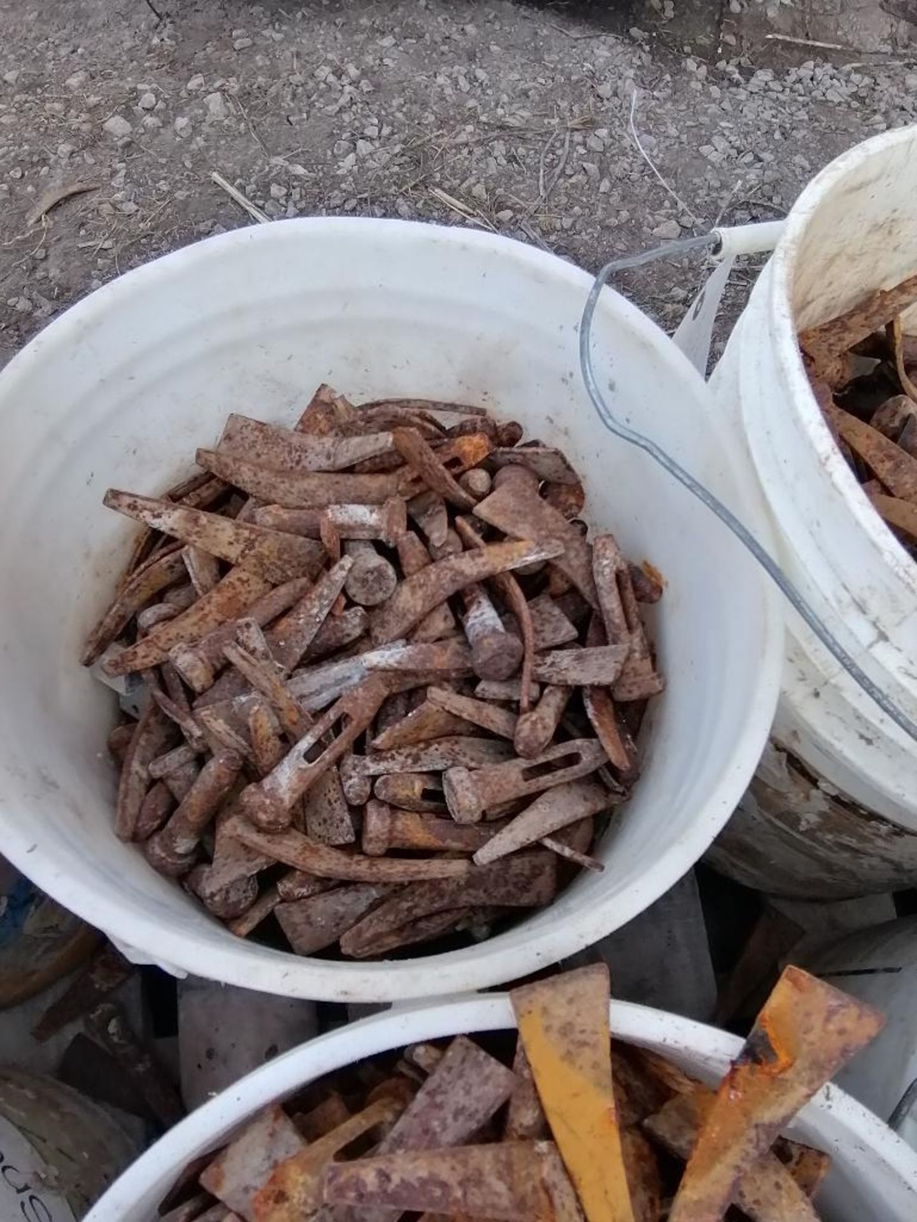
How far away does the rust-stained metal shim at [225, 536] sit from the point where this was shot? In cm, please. 66.1 cm
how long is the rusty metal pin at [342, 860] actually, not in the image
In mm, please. 91 mm
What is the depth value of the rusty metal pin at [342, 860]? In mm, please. 614 mm
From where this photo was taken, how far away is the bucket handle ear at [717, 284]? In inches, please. 26.4 in
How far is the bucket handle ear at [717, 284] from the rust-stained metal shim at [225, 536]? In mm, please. 234 mm
